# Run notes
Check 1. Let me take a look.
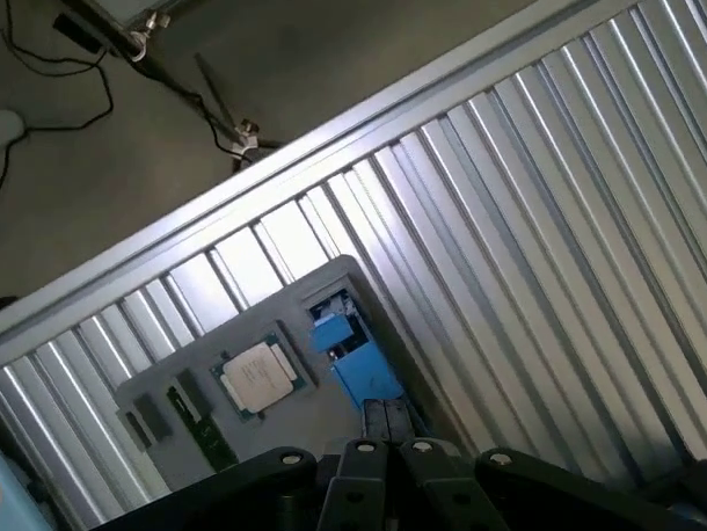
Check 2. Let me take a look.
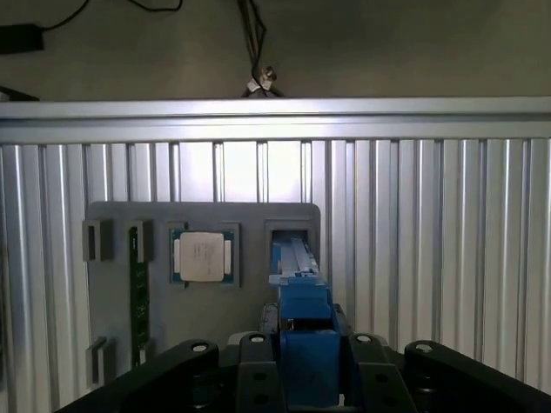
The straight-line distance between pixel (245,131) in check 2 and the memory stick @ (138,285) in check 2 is 6.4 in.
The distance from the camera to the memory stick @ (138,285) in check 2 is 11.4 in.
